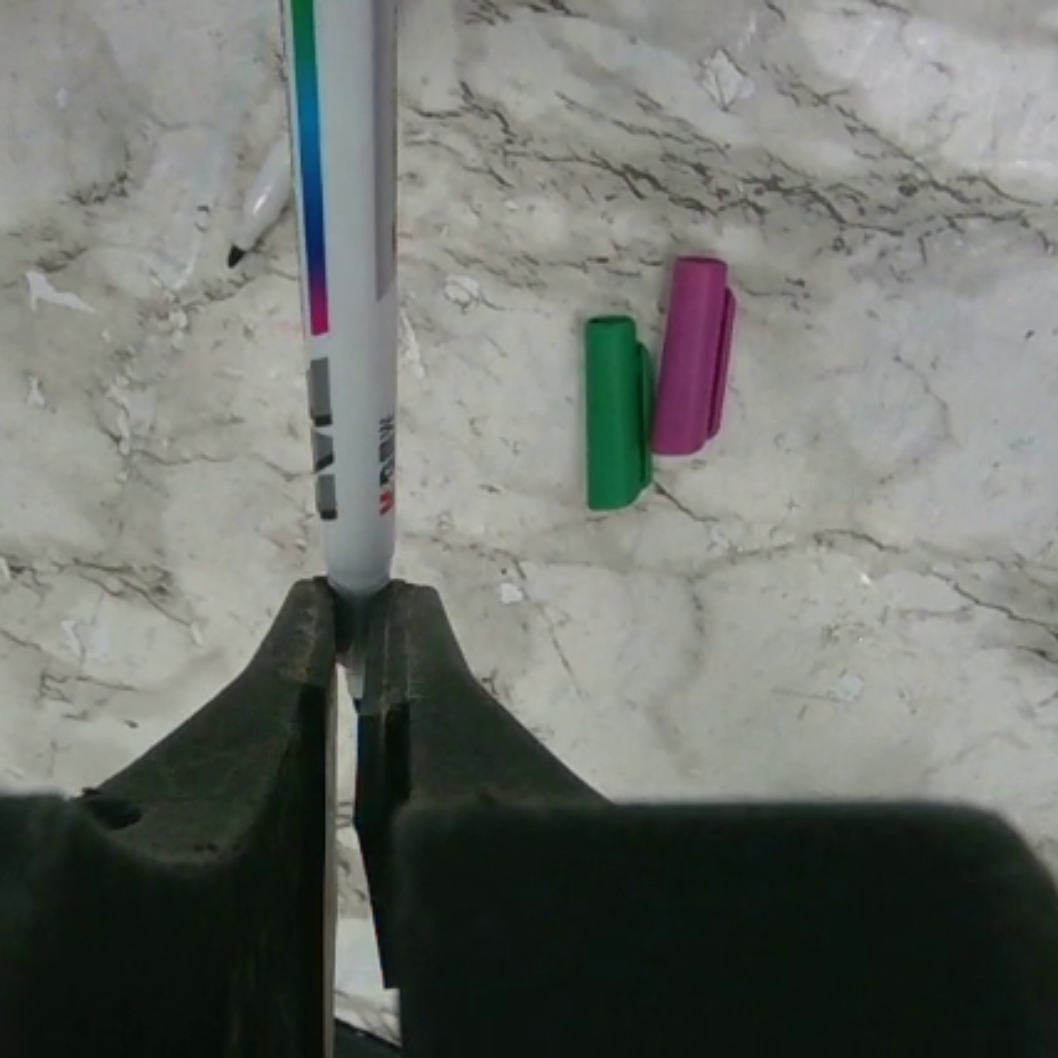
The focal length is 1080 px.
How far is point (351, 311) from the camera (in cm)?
11.1
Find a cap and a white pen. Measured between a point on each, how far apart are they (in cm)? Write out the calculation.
Cap: at (699, 311), depth ~ 22.2 cm
White pen: at (266, 212), depth ~ 23.4 cm
Gap in the image plane ~ 9.4 cm
Depth gap = 23.4 - 22.2 = 1.2 cm
Total distance = sqrt(gap in the image plane**2 + depth gap**2) = sqrt(9.4**2 + 1.2**2) = 9.5 cm
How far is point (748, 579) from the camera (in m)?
0.25
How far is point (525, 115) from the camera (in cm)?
22.4
